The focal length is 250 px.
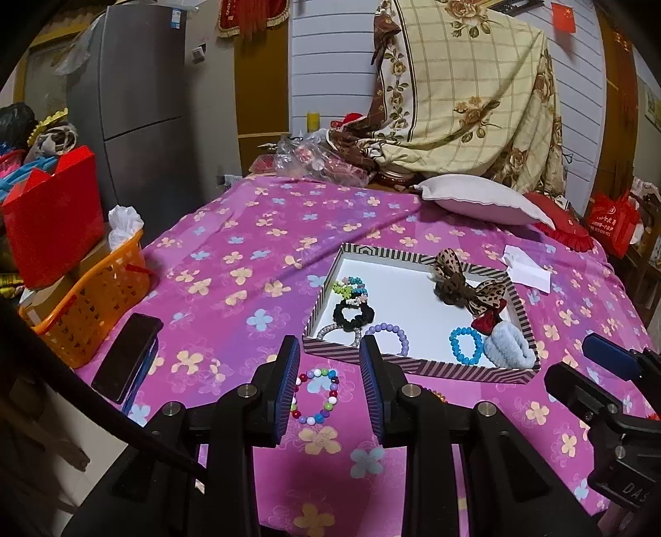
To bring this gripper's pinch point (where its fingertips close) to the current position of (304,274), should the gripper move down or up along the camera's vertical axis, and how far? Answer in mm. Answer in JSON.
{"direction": "up", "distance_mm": 40}

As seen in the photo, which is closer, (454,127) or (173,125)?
(454,127)

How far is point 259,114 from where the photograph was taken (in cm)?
116.8

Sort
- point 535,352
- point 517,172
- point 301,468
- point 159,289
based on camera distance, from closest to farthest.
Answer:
point 301,468, point 535,352, point 159,289, point 517,172

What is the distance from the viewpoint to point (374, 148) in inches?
36.51

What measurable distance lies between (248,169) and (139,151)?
699 millimetres

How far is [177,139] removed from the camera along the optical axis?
1.018 metres

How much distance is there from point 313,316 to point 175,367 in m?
0.211

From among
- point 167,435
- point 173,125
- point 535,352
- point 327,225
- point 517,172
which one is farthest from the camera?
point 173,125

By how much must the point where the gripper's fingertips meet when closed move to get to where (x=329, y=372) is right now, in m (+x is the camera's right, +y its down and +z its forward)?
(-0.002, 0.082, 0.164)

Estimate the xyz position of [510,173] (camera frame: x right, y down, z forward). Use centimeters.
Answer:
(79.3, -45.6, 84.4)

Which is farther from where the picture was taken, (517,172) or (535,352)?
(517,172)

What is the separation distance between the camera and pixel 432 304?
0.393m

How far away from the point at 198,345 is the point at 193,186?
1.289 metres

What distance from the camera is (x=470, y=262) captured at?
49.9cm

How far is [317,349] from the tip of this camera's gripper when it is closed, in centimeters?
18.9

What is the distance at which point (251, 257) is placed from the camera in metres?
0.502

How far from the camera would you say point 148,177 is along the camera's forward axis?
931mm

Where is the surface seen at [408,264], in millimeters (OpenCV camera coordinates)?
(146, -24, 460)

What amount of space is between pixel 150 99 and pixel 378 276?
129.5 cm

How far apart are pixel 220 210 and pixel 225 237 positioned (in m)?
0.155

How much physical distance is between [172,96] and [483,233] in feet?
4.924

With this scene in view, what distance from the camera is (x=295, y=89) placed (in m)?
1.063

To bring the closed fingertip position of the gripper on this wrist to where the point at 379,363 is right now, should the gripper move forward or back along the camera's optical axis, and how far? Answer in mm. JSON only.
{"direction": "back", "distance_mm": 34}

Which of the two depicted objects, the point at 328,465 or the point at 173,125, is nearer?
the point at 328,465

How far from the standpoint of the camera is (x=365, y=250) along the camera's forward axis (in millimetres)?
470

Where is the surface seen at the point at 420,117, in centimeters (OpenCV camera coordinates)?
(39.2, -69.9, 90.4)
